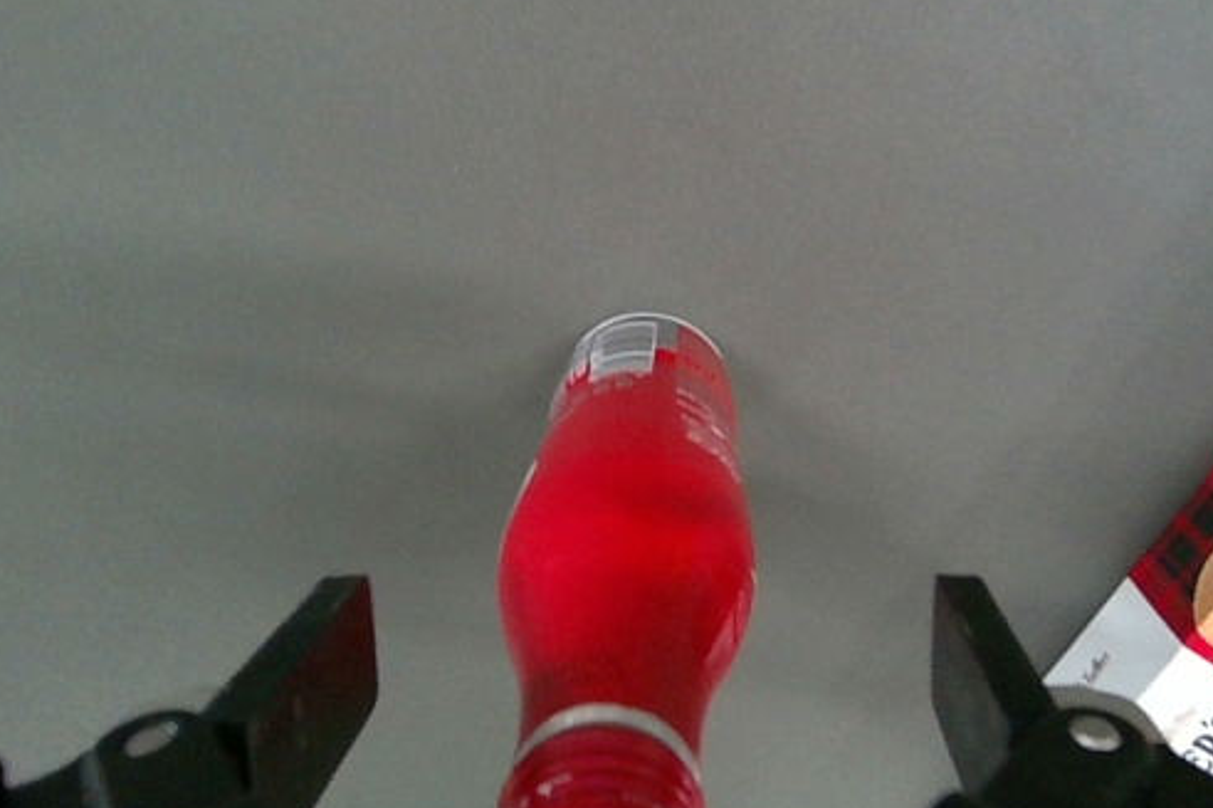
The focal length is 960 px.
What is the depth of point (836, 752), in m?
0.33
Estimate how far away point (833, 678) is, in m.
0.32
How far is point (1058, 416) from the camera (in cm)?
30.1
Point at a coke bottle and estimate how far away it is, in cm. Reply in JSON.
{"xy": [633, 576], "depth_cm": 16.6}
